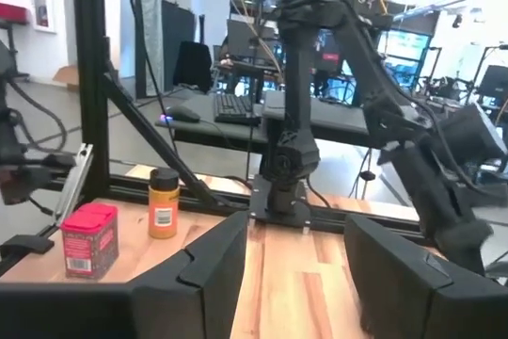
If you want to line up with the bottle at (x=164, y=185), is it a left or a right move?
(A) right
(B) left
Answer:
B
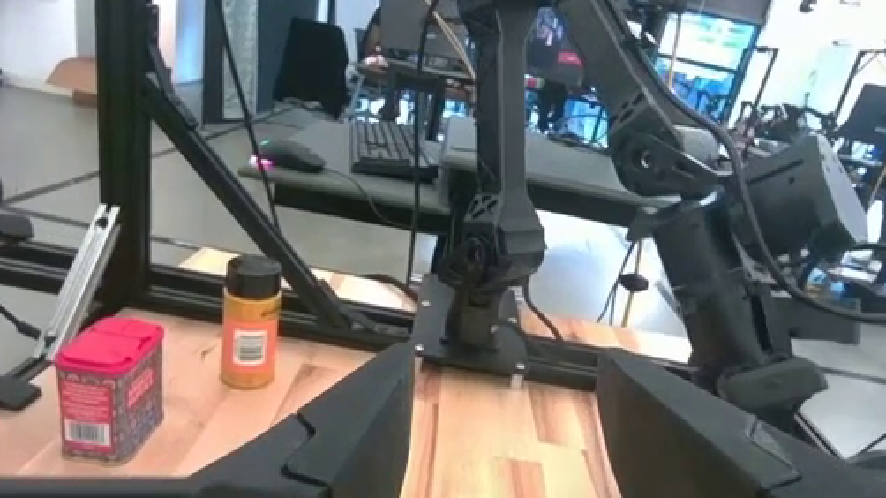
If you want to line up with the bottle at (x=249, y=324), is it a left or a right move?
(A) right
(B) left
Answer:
B
